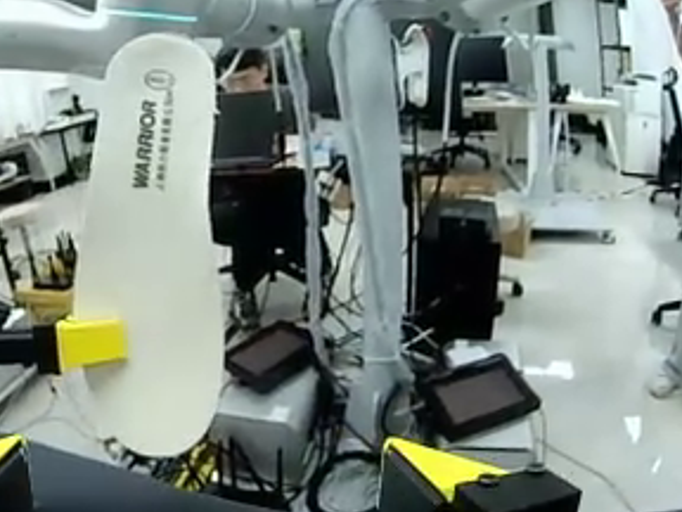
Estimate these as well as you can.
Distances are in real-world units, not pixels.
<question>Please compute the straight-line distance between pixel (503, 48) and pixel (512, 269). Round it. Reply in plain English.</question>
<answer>Roughly 182 cm.</answer>
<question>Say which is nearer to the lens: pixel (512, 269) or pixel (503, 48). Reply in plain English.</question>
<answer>Looks like pixel (512, 269).</answer>
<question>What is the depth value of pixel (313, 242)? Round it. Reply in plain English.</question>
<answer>Roughly 119 cm from the viewpoint.</answer>
